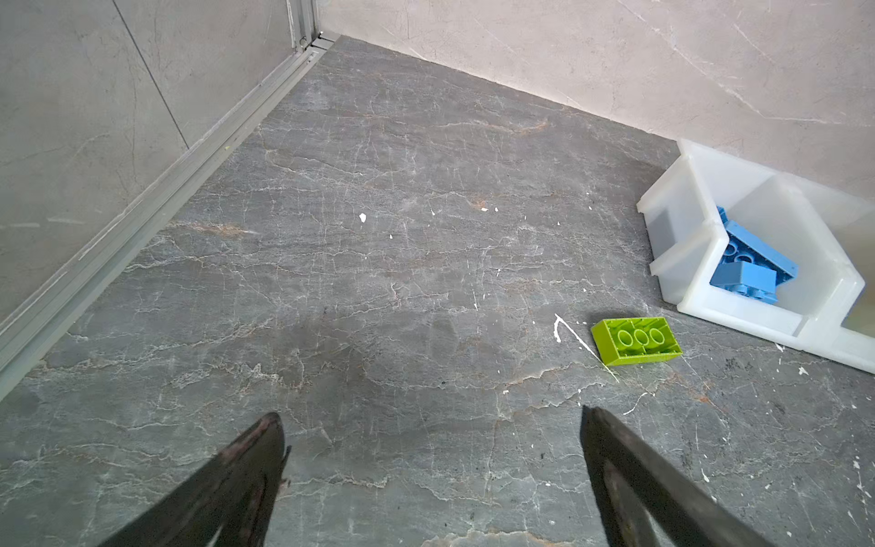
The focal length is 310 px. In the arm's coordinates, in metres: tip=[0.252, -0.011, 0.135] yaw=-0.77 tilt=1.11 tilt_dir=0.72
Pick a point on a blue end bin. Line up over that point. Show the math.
Blue end bin: at (739, 315)
Where the gripper would land: (400, 471)
Error right in the image ≈ 0.292 m
Error up in the image ≈ 0.108 m
Image right, in the arm's axes = (cos(yaw), sin(yaw)) = (cos(-0.77), sin(-0.77)) = (0.718, -0.696)
Image up, in the arm's axes = (-sin(yaw), cos(yaw)) = (0.696, 0.718)
Move = error right × image right + error up × image up = 0.292 × (0.718, -0.696) + 0.108 × (0.696, 0.718) = (0.285, -0.126) m
Goal = tip + move = (0.252, -0.011) + (0.285, -0.126) = (0.537, -0.137) m
Distance to move = √(0.285² + (-0.126)²) = 0.312 m
Already lined up (within 0.02 m)? 0.312 ≥ 0.02, so no
